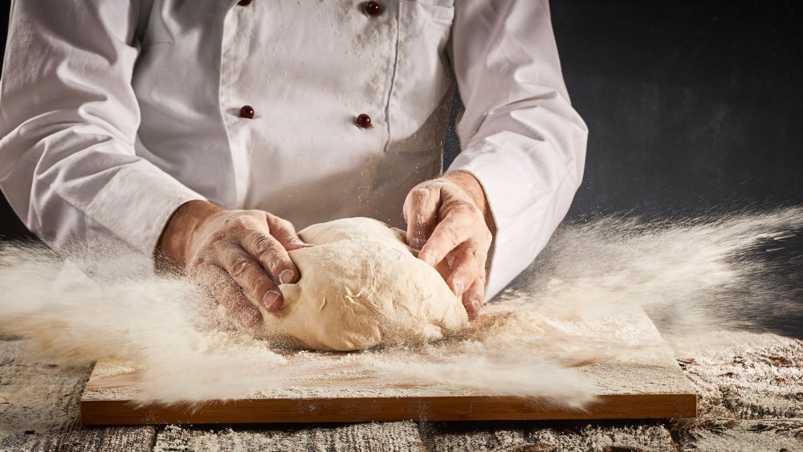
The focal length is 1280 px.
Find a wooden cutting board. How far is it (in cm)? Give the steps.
Pixel: (413, 402)
Endpoints: (81, 412), (688, 383)
Apparent span = √((688 − 81)² + (412 − 383)²) = 608 px
Real span ≈ 67.0 cm
Distance from the camera = focal length × real span / apparent span = 1280 × 67.0 / 608 = 141.1 cm
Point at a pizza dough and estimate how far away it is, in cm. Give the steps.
Pixel: (361, 291)
Endpoints: (279, 287), (459, 301)
Apparent span = √((459 − 279)² + (301 − 287)²) = 181 px
Real span ≈ 22.0 cm
Distance from the camera = focal length × real span / apparent span = 1280 × 22.0 / 181 = 155.6 cm
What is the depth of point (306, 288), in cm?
154.4
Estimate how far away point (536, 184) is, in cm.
186.7
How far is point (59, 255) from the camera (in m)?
1.851
